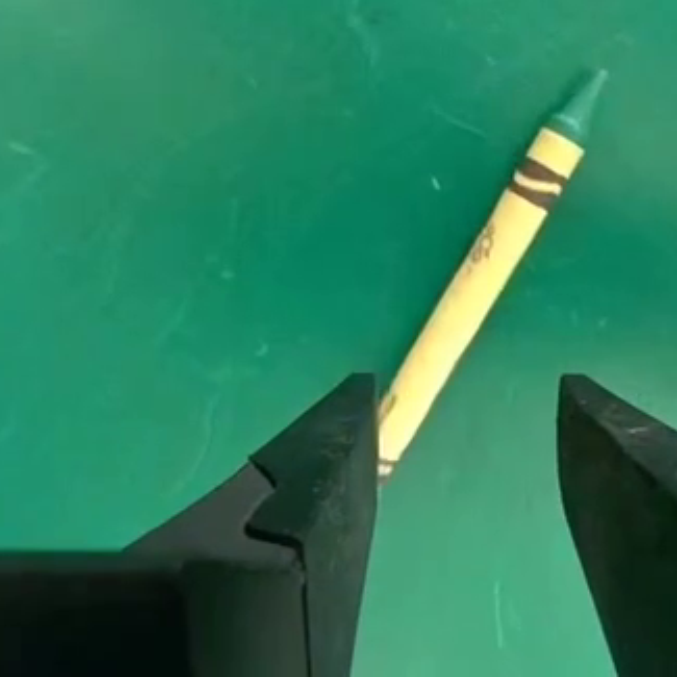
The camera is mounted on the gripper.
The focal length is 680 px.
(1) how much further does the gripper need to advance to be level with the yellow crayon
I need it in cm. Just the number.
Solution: 2.6
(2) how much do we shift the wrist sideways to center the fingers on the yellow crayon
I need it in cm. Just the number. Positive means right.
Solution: 1.4
